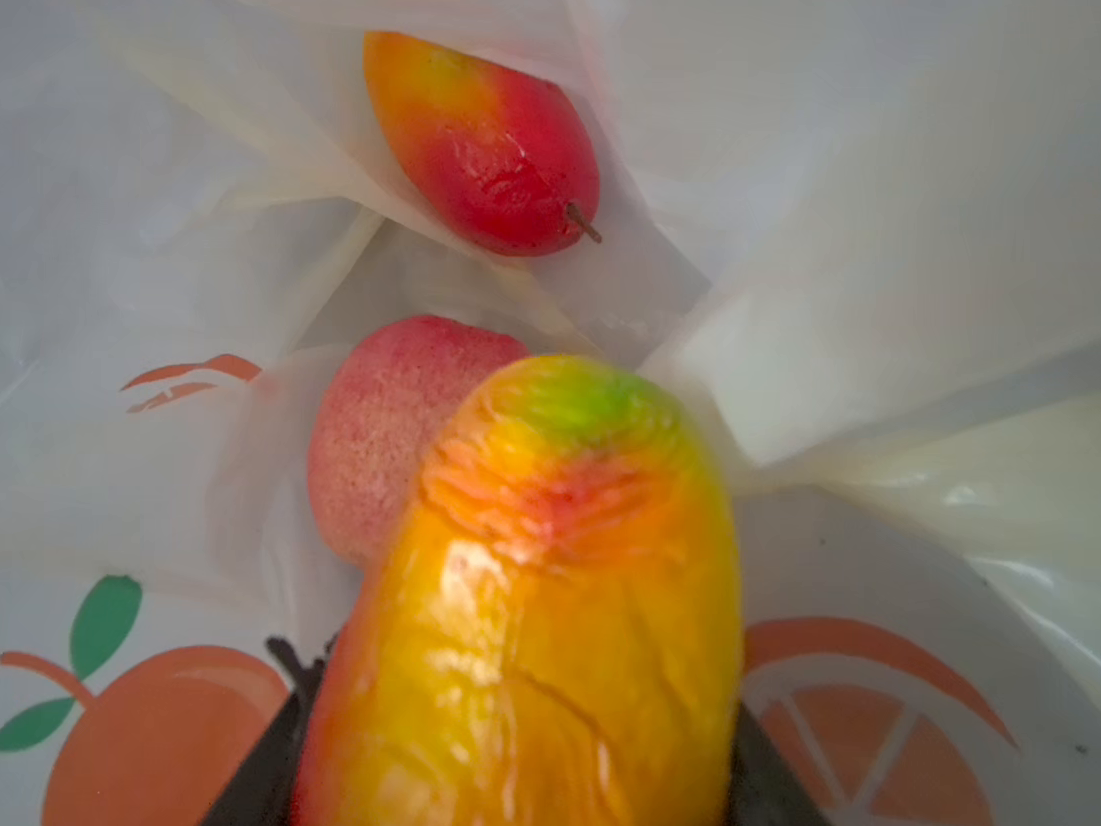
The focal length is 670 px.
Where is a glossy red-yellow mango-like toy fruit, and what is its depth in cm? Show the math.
Pixel: (487, 136)
Edges: (450, 228), (504, 67)
Apparent size = sqrt((504 - 450)**2 + (228 - 67)**2) = 170 px
True size ~ 4.2 cm
Depth = focal length * true size / apparent size = 670 * 4.2 / 170 = 16.6 cm
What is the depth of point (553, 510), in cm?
6.7
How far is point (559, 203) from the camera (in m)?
0.169
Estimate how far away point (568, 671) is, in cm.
6.1
